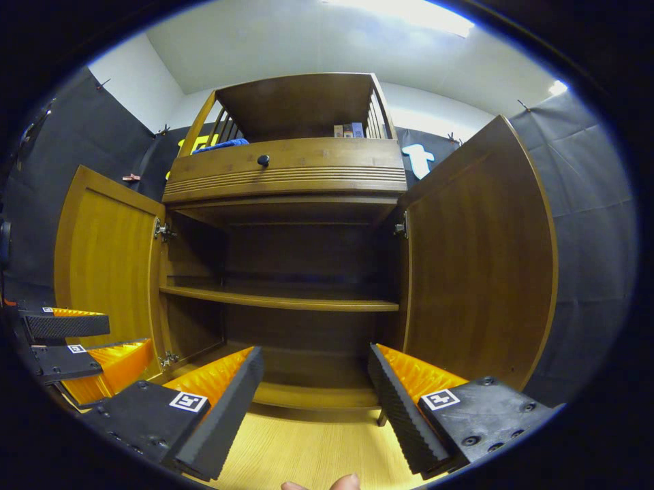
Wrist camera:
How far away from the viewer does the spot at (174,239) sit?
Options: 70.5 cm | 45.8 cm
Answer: 45.8 cm
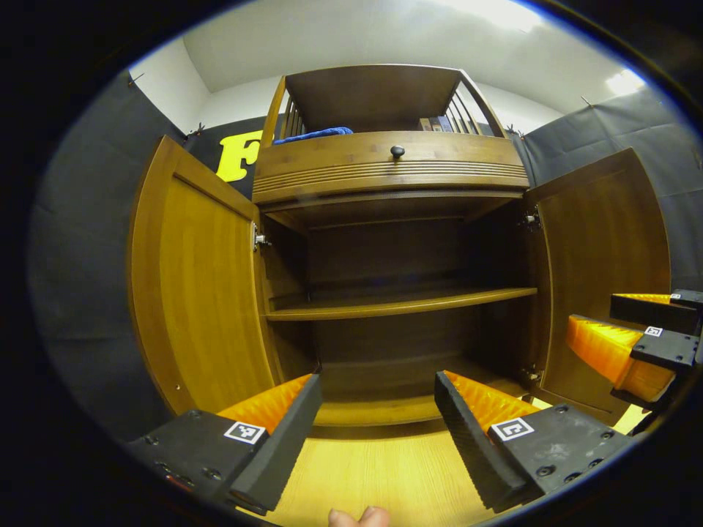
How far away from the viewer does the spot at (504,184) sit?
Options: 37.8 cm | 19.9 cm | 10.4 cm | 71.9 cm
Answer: 37.8 cm
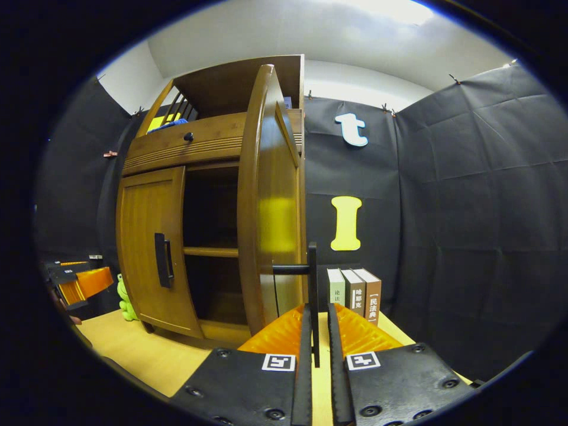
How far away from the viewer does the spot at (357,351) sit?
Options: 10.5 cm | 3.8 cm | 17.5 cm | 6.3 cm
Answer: 6.3 cm
